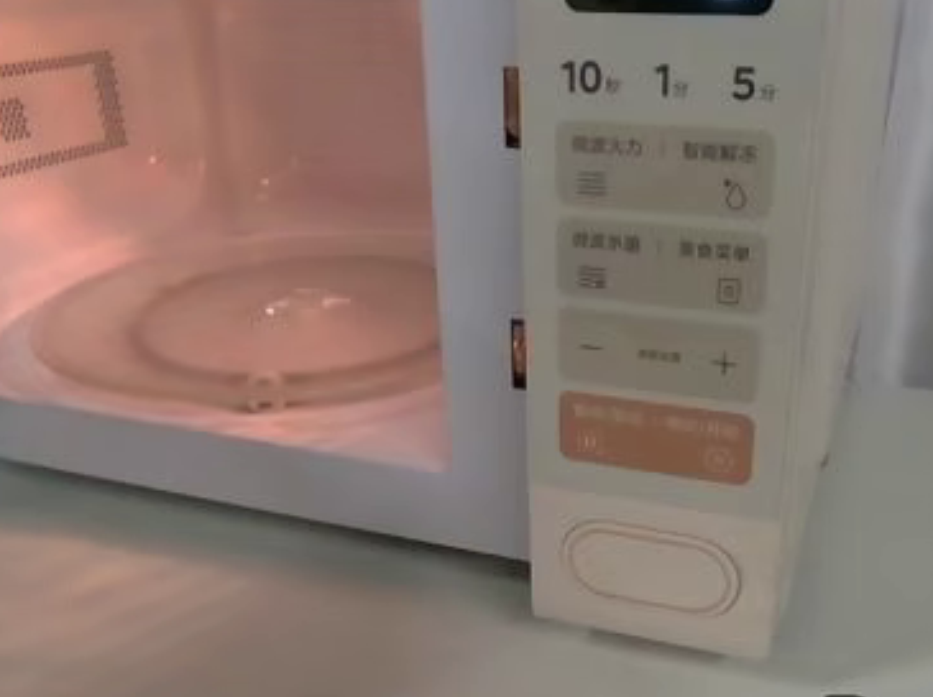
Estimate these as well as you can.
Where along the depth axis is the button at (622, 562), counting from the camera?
0.319 m
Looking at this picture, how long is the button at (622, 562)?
0.057 m
